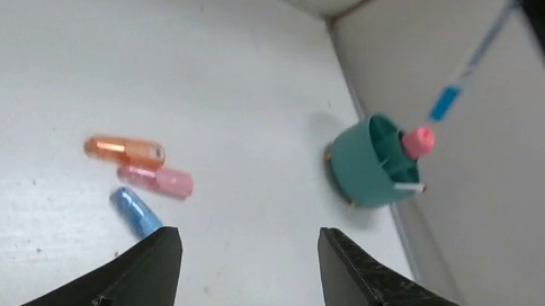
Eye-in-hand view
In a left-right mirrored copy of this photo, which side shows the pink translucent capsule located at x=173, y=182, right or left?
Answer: right
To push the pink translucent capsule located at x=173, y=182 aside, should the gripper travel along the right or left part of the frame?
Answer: left
